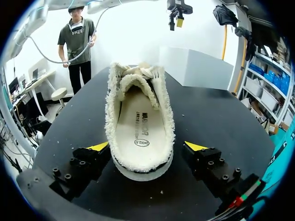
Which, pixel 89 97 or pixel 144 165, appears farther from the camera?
pixel 89 97

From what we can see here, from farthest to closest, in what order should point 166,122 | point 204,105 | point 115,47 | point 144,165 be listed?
point 115,47
point 204,105
point 166,122
point 144,165

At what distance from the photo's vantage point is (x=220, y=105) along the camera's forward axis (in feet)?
0.812

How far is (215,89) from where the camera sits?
34.7cm

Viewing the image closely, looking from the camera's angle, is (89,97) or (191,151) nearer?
(191,151)

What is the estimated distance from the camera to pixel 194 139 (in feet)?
0.485

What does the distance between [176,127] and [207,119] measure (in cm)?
8.6

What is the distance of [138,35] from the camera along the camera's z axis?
107.5cm

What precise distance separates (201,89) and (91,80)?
0.465 meters

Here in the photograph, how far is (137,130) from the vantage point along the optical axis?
124 mm

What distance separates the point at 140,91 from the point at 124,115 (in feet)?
0.176

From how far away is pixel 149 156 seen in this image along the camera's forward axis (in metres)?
0.092

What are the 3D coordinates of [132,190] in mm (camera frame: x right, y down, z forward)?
(-19, 95, 83)

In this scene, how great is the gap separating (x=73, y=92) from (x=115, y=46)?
4.069 ft

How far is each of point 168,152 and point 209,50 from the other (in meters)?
1.827

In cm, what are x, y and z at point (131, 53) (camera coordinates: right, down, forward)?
(-24.3, -82.5, 122.8)

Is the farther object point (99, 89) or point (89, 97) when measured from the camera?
point (99, 89)

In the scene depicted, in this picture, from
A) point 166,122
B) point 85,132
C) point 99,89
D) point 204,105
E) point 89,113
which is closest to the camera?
point 166,122

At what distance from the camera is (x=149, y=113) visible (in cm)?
14.9

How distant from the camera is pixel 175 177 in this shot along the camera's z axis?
0.319ft

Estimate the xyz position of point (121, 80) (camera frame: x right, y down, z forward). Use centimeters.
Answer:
(-3.6, -3.9, 12.4)

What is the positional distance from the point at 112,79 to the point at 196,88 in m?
0.323

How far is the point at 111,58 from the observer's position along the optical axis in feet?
4.043
